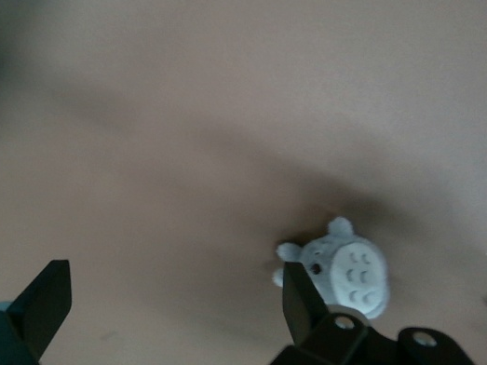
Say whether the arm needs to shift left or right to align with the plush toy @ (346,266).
The answer is right.

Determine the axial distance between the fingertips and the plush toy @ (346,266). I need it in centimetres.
About 18.6 centimeters along the axis.

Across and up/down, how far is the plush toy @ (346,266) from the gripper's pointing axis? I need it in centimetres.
Shift 15.6 centimeters to the right and 7.4 centimeters down.

